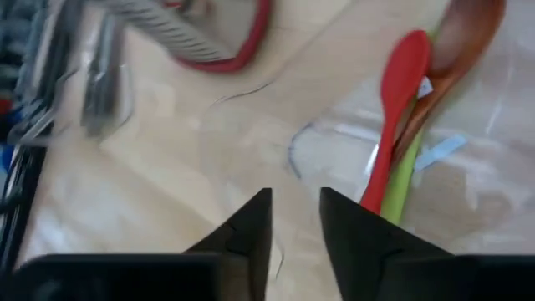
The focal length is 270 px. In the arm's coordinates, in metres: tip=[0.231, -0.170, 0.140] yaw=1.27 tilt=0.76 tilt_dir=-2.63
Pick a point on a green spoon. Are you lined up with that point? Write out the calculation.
Green spoon: at (399, 188)
Going straight down, the gripper lands at: (369, 193)
Offset right in the picture ~ 0.018 m
Offset up in the picture ~ 0.003 m
Picture right, in the arm's axes = (cos(yaw), sin(yaw)) = (cos(1.27), sin(1.27)) = (0.296, 0.955)
Picture up, in the arm's axes = (-sin(yaw), cos(yaw)) = (-0.955, 0.296)
Move = offset right * picture right + offset up * picture up = 0.018 * (0.296, 0.955) + 0.003 * (-0.955, 0.296) = (0.002, 0.018) m
Goal = tip + move = (0.231, -0.170) + (0.002, 0.018) = (0.233, -0.152) m
Distance to move = sqrt(0.002**2 + 0.018**2) = 0.018 m
Lined up (within 0.02 m)? 0.018 < 0.02, so yes
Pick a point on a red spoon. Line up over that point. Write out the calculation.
Red spoon: at (399, 109)
Going straight down, the gripper lands at: (369, 193)
Offset right in the picture ~ 0.024 m
Offset up in the picture ~ 0.063 m
Picture right, in the arm's axes = (cos(yaw), sin(yaw)) = (cos(1.27), sin(1.27)) = (0.296, 0.955)
Picture up, in the arm's axes = (-sin(yaw), cos(yaw)) = (-0.955, 0.296)
Move = offset right * picture right + offset up * picture up = 0.024 * (0.296, 0.955) + 0.063 * (-0.955, 0.296) = (-0.053, 0.042) m
Goal = tip + move = (0.231, -0.170) + (-0.053, 0.042) = (0.178, -0.128) m
Distance to move = sqrt((-0.053)**2 + 0.042**2) = 0.068 m
Lined up to begin with (within 0.02 m)? 0.068 >= 0.02, so no
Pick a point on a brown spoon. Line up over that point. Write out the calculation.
Brown spoon: at (456, 50)
Going straight down, the gripper lands at: (369, 193)
Offset right in the picture ~ 0.063 m
Offset up in the picture ~ 0.098 m
Picture right, in the arm's axes = (cos(yaw), sin(yaw)) = (cos(1.27), sin(1.27)) = (0.296, 0.955)
Picture up, in the arm's axes = (-sin(yaw), cos(yaw)) = (-0.955, 0.296)
Move = offset right * picture right + offset up * picture up = 0.063 * (0.296, 0.955) + 0.098 * (-0.955, 0.296) = (-0.075, 0.089) m
Goal = tip + move = (0.231, -0.170) + (-0.075, 0.089) = (0.156, -0.081) m
Distance to move = sqrt((-0.075)**2 + 0.089**2) = 0.116 m
Lined up to begin with (within 0.02 m)? 0.116 >= 0.02, so no
